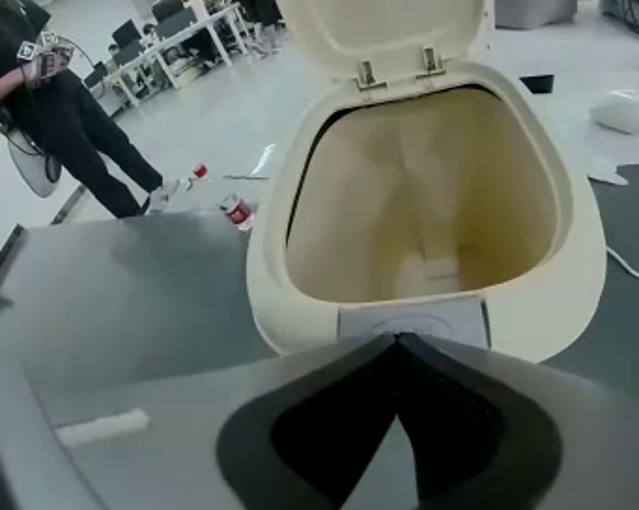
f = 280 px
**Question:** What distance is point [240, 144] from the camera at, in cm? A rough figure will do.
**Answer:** Around 201 cm

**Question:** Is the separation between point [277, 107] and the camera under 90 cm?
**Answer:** Nope

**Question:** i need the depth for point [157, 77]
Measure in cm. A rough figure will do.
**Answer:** Around 423 cm

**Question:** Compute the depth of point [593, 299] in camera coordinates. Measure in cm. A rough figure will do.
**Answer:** Around 10 cm

